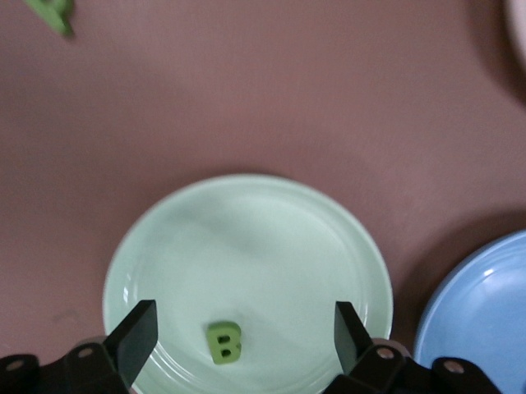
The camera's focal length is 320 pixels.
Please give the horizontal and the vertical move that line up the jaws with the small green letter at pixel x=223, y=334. 21 mm to the left; 43 mm down.
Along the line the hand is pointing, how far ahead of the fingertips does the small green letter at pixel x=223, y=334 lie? About 67 mm.
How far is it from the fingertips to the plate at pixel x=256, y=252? About 72 mm.
